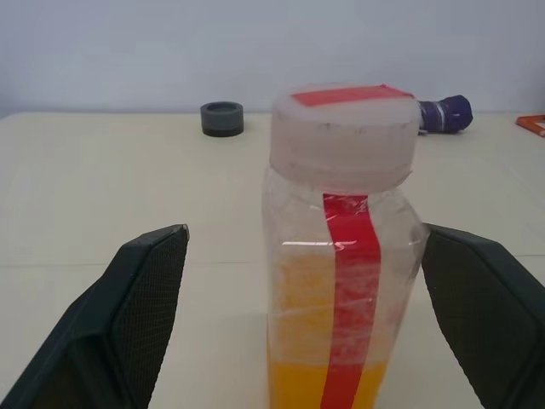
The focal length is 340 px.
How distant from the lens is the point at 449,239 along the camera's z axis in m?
0.08

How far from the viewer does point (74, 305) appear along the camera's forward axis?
0.206 ft

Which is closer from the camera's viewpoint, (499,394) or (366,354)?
(499,394)

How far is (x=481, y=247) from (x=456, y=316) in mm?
18

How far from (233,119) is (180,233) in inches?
16.84

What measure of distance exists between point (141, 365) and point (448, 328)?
72 millimetres

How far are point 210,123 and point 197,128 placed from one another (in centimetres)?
4.5

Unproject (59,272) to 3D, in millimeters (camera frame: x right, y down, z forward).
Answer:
(-164, 51, 257)

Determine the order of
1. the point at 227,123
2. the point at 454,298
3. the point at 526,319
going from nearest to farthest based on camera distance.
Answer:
the point at 526,319 < the point at 454,298 < the point at 227,123

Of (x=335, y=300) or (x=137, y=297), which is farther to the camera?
(x=335, y=300)

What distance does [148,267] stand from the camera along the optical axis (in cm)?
7.2

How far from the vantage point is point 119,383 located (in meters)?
0.06

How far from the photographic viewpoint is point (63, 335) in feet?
0.19

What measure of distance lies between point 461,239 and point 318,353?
0.05 metres

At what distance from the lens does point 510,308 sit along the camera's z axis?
62 mm

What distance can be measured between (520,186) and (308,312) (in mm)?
400

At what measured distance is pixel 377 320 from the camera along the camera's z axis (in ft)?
0.33

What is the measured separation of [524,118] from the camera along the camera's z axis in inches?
22.21

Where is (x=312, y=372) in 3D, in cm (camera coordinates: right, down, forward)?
(1.3, 5.4, 10.8)

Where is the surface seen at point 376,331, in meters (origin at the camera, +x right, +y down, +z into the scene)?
(0.032, 0.039, 0.103)

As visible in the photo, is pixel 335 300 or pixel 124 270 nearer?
pixel 124 270

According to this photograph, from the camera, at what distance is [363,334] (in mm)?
100

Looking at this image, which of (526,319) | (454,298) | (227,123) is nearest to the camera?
(526,319)
